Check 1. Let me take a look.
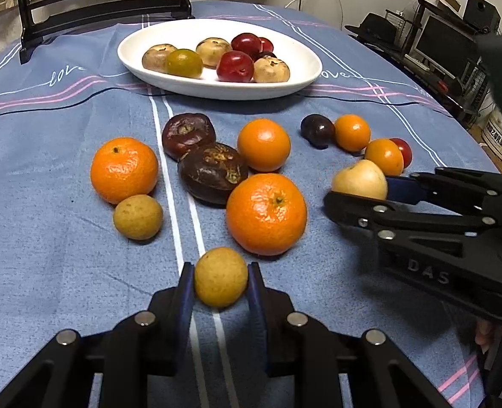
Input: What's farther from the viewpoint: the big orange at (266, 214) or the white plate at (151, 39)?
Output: white plate
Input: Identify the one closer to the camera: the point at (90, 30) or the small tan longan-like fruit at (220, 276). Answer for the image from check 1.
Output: small tan longan-like fruit at (220, 276)
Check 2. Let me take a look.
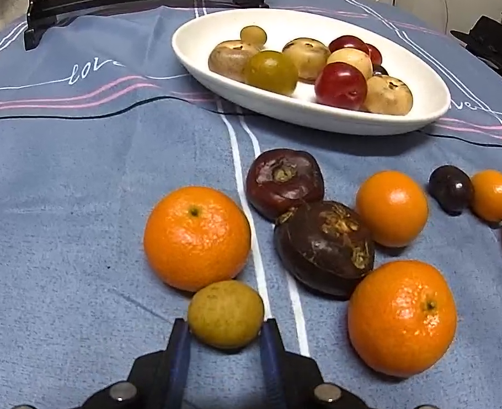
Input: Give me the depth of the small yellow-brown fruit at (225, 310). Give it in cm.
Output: 11.2
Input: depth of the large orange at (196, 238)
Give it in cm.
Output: 12.6
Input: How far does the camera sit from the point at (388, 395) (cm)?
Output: 11.4
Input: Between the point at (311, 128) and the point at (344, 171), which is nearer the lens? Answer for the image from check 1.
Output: point at (344, 171)
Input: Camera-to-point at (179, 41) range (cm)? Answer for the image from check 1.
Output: 32.6
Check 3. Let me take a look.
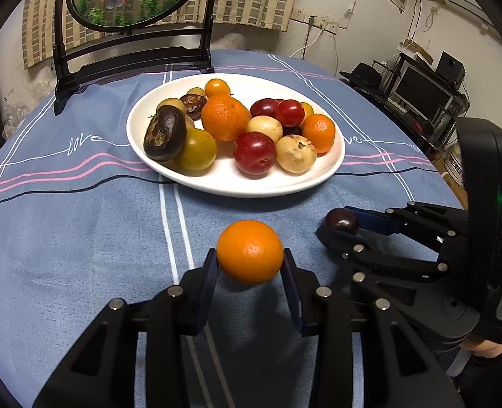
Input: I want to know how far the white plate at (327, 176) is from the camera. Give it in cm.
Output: 16.7
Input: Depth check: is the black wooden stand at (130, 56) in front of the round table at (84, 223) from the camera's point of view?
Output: No.
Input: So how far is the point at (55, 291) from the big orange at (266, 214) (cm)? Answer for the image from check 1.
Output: 12.5
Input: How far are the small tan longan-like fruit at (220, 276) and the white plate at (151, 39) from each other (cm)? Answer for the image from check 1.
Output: 35.1
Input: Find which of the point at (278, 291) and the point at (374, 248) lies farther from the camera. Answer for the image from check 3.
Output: point at (374, 248)
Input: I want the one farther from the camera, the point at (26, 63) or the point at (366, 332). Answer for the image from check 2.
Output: point at (26, 63)
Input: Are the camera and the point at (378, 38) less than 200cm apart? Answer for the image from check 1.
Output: Yes.
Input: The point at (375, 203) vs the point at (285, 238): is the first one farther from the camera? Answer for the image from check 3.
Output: Yes.
